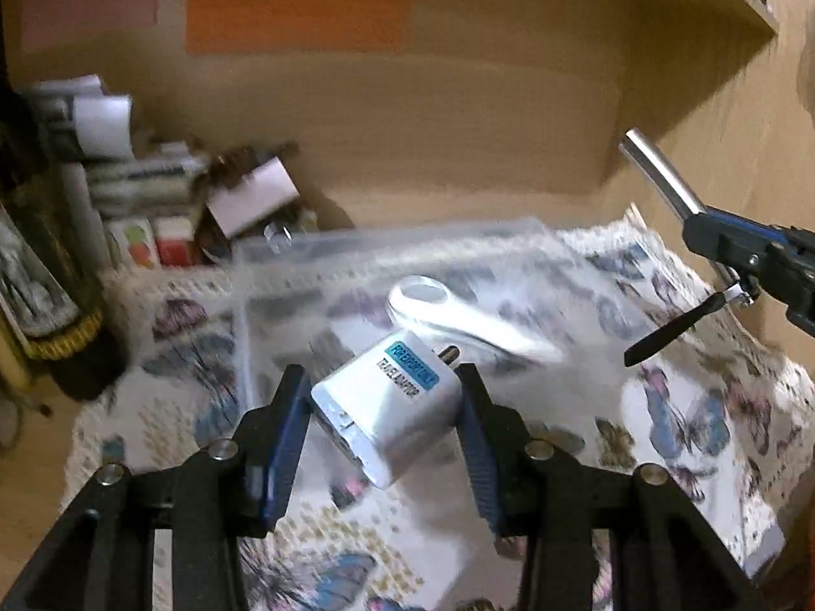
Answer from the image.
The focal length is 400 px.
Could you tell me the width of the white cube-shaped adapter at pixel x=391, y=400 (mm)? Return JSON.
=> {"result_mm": 35}
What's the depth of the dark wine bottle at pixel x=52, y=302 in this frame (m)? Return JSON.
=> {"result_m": 0.177}
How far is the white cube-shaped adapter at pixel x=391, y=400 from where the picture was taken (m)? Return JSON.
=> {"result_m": 0.094}
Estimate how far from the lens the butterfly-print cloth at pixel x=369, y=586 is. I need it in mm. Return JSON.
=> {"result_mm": 152}
